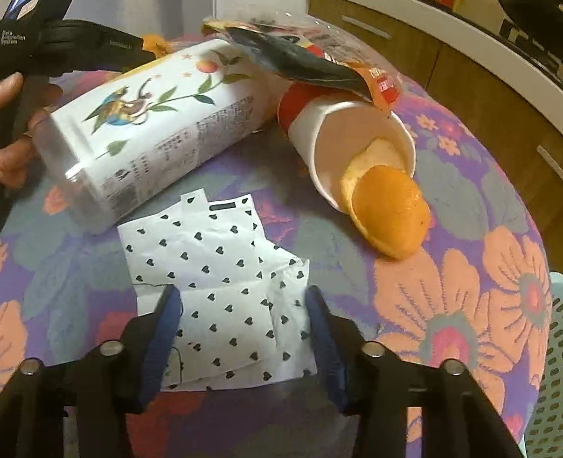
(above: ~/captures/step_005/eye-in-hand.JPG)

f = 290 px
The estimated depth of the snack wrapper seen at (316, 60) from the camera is 10.5 centimetres.
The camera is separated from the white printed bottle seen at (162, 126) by 11.6 centimetres.
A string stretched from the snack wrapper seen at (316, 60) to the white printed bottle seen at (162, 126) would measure 7.4 centimetres.
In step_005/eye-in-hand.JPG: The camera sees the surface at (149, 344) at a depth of 7.6 centimetres.
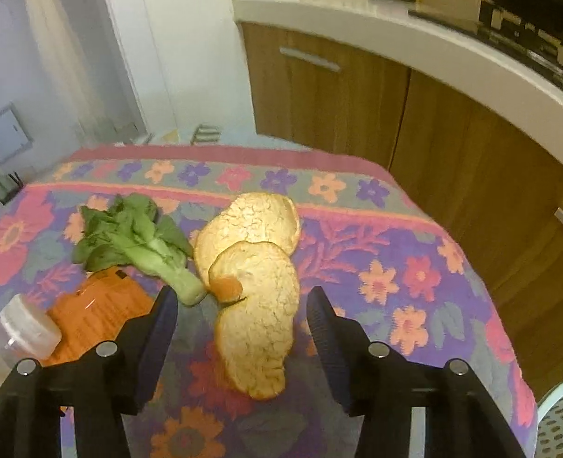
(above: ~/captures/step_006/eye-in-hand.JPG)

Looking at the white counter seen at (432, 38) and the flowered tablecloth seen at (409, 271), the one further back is the white counter.
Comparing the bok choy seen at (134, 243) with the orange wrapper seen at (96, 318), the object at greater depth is the bok choy.
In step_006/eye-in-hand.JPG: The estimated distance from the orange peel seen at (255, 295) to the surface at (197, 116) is 54.8 centimetres.
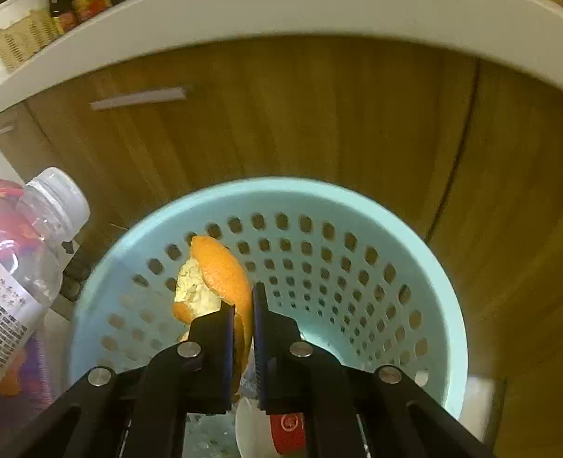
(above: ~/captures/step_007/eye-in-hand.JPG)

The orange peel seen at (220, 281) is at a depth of 11.1 centimetres.
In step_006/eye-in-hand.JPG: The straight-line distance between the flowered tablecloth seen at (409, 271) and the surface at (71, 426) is 23.3 centimetres.
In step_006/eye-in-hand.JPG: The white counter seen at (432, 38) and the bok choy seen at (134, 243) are 33.7 centimetres apart.
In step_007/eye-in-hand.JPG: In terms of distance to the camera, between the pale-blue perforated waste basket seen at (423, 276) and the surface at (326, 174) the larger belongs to the surface at (326, 174).
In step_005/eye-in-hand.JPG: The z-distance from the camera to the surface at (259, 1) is 51.9 centimetres.
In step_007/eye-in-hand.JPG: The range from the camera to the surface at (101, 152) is 35.1 centimetres.
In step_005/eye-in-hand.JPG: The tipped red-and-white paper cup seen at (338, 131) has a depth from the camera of 12.7 centimetres.
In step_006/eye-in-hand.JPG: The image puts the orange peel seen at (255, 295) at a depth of 14.1 centimetres.
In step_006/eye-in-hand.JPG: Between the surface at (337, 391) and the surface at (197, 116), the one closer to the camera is the surface at (337, 391).
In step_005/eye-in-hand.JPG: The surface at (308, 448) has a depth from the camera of 9.0 centimetres.
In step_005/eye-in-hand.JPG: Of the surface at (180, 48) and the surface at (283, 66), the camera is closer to the surface at (283, 66).
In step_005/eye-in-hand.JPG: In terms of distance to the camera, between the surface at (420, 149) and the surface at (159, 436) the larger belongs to the surface at (420, 149).
